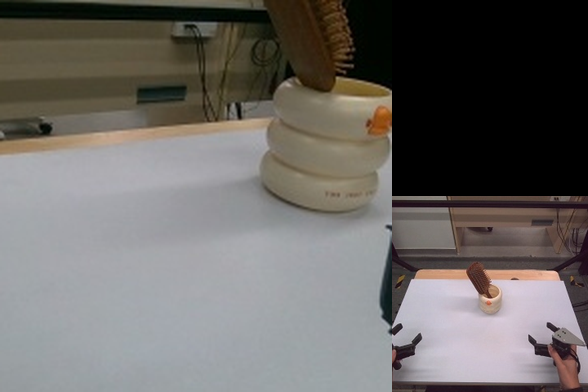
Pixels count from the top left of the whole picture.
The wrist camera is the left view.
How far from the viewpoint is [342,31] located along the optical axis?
0.335 meters

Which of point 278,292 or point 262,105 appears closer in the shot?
point 278,292

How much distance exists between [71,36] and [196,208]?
122.3 cm

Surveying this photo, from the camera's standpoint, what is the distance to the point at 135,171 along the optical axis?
0.423 meters

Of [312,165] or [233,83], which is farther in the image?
[233,83]

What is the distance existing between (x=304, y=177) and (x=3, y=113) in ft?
4.217

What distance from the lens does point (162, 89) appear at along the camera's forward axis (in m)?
1.681

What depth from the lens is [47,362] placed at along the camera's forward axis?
0.669 ft

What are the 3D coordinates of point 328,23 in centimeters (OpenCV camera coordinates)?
(9.2, -12.2, 32.8)

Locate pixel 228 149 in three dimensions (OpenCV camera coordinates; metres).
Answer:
(0.034, -0.052, 0.510)

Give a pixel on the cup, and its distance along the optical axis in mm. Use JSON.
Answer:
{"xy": [330, 145], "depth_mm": 366}

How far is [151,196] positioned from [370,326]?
19.6 centimetres

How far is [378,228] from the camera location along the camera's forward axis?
38.6 centimetres

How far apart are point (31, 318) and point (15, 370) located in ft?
0.118

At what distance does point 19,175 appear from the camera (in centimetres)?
38.3

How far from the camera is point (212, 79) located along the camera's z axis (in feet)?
5.816

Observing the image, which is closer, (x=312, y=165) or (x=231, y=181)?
(x=312, y=165)

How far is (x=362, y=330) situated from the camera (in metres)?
0.264
